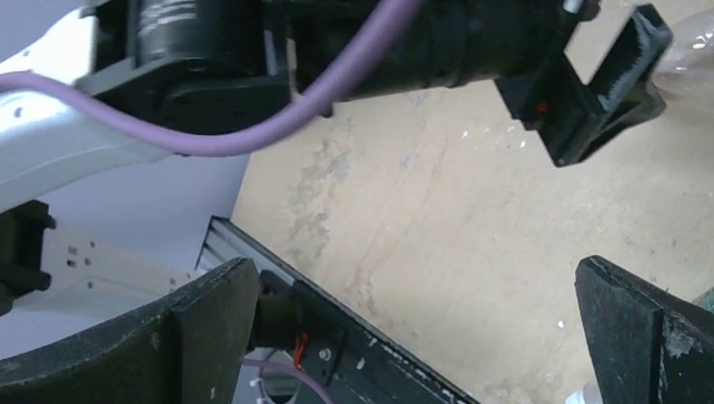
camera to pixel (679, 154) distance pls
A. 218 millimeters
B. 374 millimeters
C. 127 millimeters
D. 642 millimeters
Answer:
B.
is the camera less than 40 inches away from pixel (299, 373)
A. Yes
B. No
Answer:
A.
